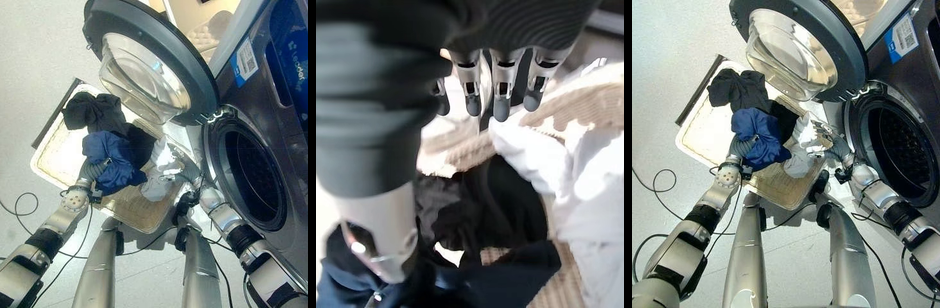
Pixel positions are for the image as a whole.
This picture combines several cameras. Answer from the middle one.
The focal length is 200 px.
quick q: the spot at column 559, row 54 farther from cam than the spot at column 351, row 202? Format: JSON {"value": true}
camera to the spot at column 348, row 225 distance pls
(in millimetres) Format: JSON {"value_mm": 76}
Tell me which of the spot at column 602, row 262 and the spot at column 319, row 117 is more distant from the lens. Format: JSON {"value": "spot at column 602, row 262"}
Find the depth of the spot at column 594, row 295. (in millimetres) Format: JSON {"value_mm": 200}
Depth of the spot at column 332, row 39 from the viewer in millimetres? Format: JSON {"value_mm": 43}
